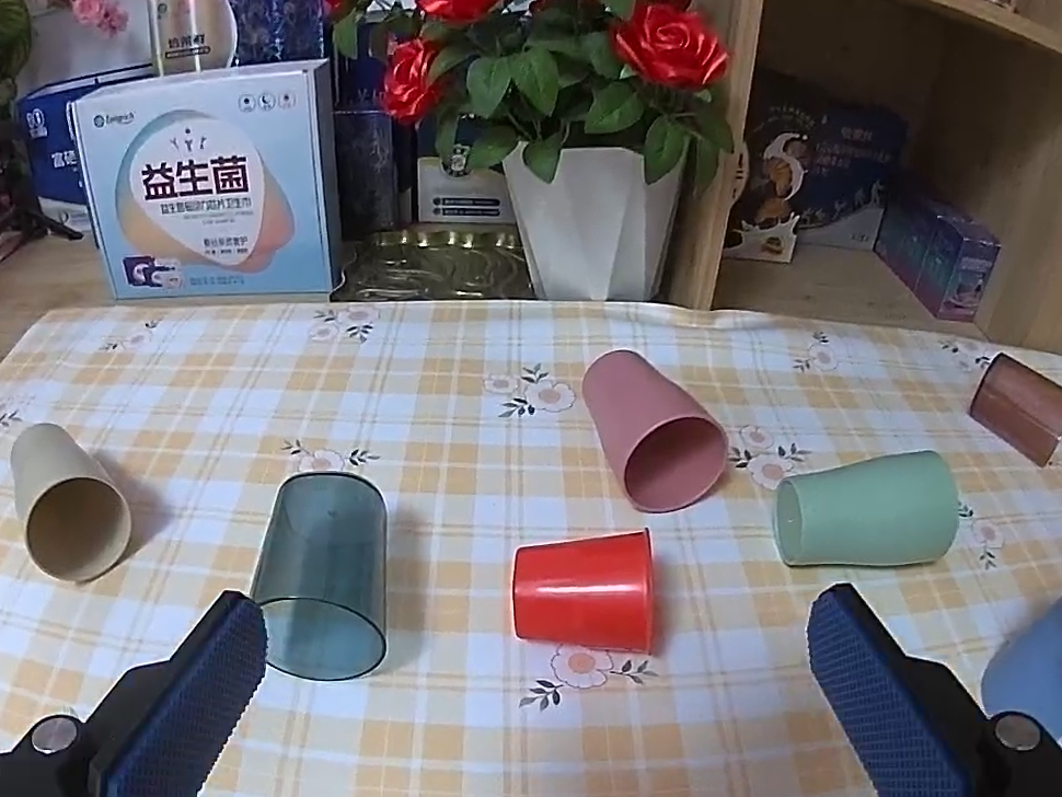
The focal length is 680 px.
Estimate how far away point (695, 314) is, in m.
0.59
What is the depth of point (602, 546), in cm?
31.6
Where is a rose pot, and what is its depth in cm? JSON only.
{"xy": [595, 219], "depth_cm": 54.7}
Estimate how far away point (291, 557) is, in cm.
29.1
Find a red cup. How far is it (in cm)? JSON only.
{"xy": [585, 589], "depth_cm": 30.2}
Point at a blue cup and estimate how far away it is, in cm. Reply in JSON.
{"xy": [1059, 646], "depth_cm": 24.8}
